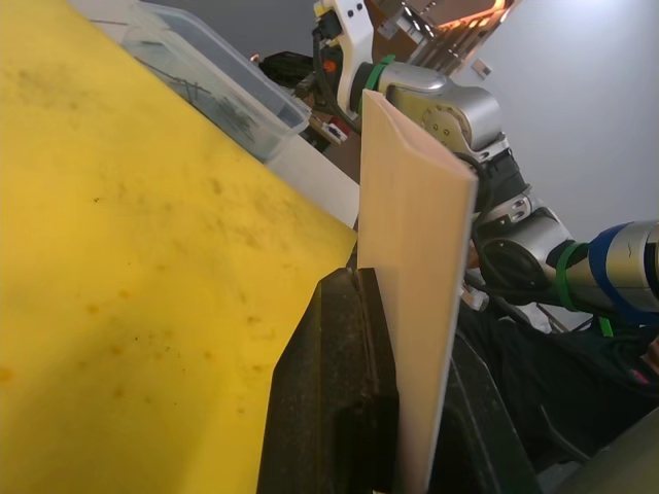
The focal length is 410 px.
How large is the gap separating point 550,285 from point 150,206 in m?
0.32

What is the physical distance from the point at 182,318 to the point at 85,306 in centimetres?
5.0

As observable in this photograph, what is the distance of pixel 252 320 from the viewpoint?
26.8cm

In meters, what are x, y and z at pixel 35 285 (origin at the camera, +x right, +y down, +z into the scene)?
(-0.138, 0.015, 0.190)

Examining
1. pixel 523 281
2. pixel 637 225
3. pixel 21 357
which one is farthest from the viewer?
pixel 523 281

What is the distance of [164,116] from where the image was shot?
14.80 inches

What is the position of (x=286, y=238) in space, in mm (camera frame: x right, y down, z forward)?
(-38, -13, 366)

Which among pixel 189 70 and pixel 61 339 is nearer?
pixel 61 339

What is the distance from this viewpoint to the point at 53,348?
177 mm

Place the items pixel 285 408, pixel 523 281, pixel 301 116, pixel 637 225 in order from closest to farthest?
pixel 285 408 < pixel 637 225 < pixel 523 281 < pixel 301 116

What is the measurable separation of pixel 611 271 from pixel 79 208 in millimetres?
359

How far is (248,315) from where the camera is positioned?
268 mm

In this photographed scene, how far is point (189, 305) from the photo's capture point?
0.793 ft

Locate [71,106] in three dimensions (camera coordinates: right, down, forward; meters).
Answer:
(-0.190, -0.109, 0.296)

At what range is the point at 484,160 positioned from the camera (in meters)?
0.34

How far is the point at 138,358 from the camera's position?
0.654ft

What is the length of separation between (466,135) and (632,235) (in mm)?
141

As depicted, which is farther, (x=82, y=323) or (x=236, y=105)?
(x=236, y=105)

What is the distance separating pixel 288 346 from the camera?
67mm

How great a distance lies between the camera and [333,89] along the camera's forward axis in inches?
16.64

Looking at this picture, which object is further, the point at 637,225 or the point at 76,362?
the point at 637,225

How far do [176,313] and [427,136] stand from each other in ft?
0.67

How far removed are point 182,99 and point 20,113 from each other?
0.19m
